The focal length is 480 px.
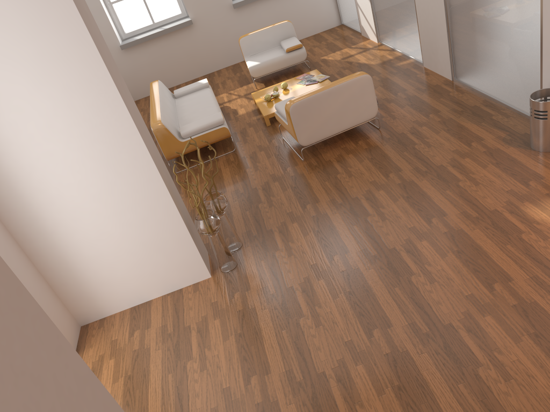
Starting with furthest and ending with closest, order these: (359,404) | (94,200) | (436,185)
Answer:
1. (436,185)
2. (94,200)
3. (359,404)

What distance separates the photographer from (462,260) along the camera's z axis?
10.5ft

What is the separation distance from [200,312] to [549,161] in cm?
298

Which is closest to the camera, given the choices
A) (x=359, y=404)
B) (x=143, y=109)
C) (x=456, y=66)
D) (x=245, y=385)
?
(x=359, y=404)

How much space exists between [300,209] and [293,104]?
108 centimetres

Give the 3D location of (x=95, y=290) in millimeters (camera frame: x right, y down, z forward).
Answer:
(-1393, 656, 3692)

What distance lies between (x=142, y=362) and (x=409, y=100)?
3994 mm

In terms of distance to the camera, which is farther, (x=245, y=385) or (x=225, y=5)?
(x=225, y=5)

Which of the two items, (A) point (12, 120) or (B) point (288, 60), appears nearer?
(A) point (12, 120)

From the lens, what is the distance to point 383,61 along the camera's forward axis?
6700 mm

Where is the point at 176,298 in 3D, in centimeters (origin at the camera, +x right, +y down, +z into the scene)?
(-77, 73, 376)

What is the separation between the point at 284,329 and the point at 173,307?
1.00m

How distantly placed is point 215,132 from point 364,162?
1.87 meters

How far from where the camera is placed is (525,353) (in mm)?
2521

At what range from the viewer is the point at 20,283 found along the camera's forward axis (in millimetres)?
1138

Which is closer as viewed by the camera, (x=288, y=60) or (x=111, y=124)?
(x=111, y=124)

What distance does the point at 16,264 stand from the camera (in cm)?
325

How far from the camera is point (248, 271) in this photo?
3.77 m

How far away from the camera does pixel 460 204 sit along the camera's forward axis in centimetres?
368

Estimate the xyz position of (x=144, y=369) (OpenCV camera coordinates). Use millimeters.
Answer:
(-885, 1115, 3238)

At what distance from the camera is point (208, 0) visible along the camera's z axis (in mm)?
8317

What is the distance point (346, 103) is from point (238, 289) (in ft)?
7.40

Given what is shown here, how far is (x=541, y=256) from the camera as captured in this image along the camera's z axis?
9.92ft
